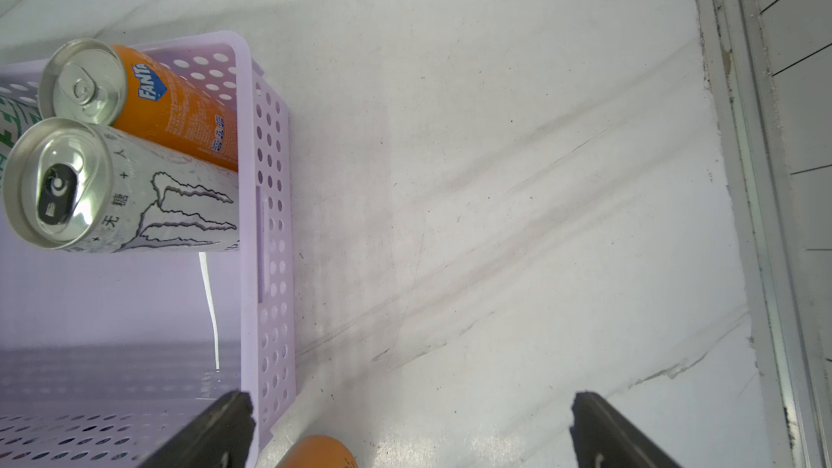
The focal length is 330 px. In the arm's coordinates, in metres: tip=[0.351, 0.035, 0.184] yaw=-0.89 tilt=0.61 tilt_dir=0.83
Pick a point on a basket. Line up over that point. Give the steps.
Basket: pixel (85, 342)
Going straight down, the gripper lands at: (436, 321)
Gap right in the image ≈ -0.312 m
Gap up in the image ≈ -0.026 m
Image right, in the arm's axes = (cos(yaw), sin(yaw)) = (cos(-0.89), sin(-0.89)) = (0.629, -0.777)
Image up, in the arm's axes = (-sin(yaw), cos(yaw)) = (0.777, 0.629)
Move = gap right * image right + gap up * image up = -0.312 * (0.629, -0.777) + (-0.026) * (0.777, 0.629) = (-0.216, 0.226) m
Target = tip + move = (0.351, 0.035) + (-0.216, 0.226) = (0.135, 0.261) m
Length of the move = sqrt((-0.216)^2 + 0.226^2) = 0.313 m
Already lined up (within 0.02 m)? 0.313 >= 0.02, so no
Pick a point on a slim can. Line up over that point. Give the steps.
Slim can: pixel (99, 190)
Going straight down, the gripper lands at: (436, 321)
Gap right in the image ≈ -0.139 m
Gap up in the image ≈ 0.068 m
Image right, in the arm's axes = (cos(yaw), sin(yaw)) = (cos(-0.89), sin(-0.89)) = (0.629, -0.777)
Image up, in the arm's axes = (-sin(yaw), cos(yaw)) = (0.777, 0.629)
Move = gap right * image right + gap up * image up = -0.139 * (0.629, -0.777) + 0.068 * (0.777, 0.629) = (-0.035, 0.151) m
Target = tip + move = (0.351, 0.035) + (-0.035, 0.151) = (0.316, 0.186) m
Length of the move = sqrt((-0.035)^2 + 0.151^2) = 0.155 m
Already lined up (within 0.02 m)? 0.155 >= 0.02, so no
